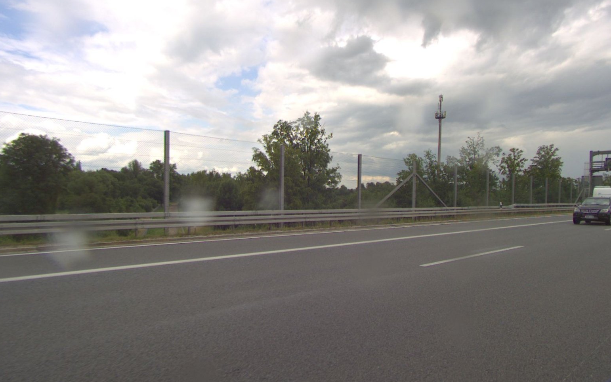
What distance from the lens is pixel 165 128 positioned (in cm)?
1554

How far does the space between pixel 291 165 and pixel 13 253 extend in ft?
97.8

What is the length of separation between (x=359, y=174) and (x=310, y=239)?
10771mm

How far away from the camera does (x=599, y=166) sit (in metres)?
60.3

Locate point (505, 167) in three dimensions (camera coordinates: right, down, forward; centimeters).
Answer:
(3917, -439, 7918)

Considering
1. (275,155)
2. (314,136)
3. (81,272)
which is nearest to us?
(81,272)

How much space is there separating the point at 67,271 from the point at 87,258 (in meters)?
1.60

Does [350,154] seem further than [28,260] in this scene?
Yes

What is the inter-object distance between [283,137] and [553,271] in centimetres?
3128

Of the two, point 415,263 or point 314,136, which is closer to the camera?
point 415,263

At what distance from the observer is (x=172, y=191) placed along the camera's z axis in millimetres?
15623

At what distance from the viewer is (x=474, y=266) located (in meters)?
8.75

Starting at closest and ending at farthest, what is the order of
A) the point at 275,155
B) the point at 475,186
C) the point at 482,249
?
the point at 482,249, the point at 275,155, the point at 475,186

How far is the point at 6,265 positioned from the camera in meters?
8.18

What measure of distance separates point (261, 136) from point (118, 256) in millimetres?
29843

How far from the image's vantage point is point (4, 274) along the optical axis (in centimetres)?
718

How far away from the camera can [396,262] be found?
9.08 metres

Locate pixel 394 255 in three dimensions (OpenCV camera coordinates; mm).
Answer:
(2301, 1609, 10308)

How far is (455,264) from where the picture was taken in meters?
8.93

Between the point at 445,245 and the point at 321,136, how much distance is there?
1213 inches

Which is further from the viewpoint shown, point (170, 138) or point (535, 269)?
point (170, 138)

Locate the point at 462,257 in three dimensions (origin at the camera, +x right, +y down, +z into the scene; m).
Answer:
(3.91, 1.61, 9.98)

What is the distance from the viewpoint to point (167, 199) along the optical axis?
15.6m
